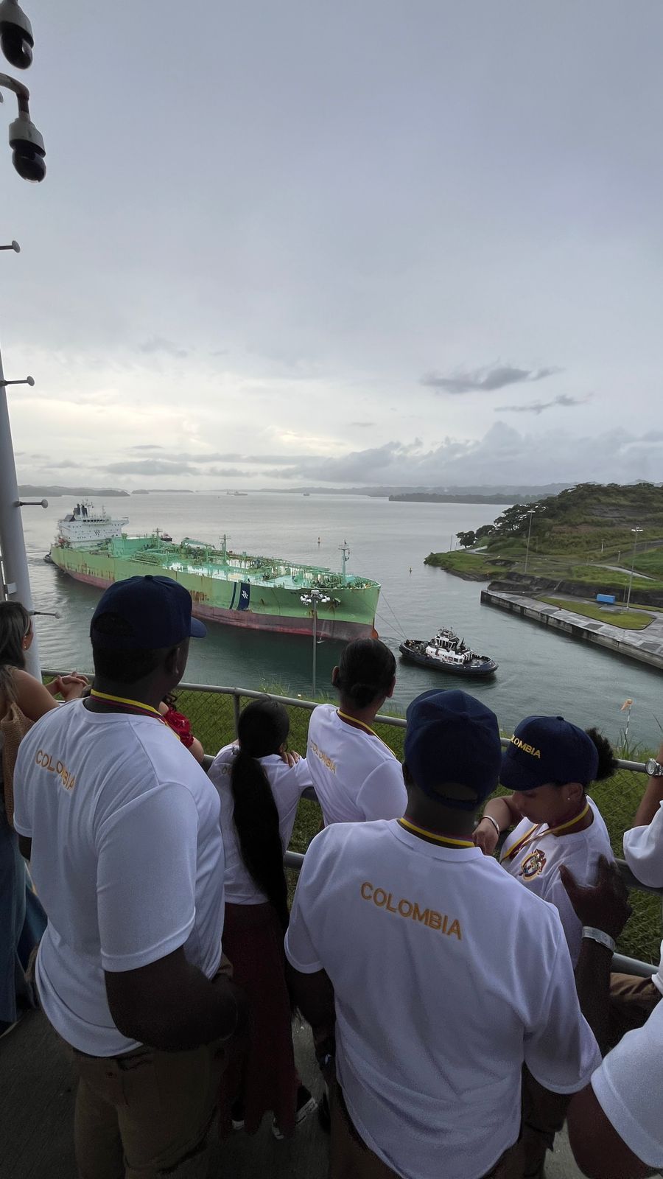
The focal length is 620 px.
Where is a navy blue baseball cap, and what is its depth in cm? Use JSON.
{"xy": [452, 746], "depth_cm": 112.9}
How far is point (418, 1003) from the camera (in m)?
1.096
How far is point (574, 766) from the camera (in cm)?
158.5
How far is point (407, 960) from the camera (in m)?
1.090
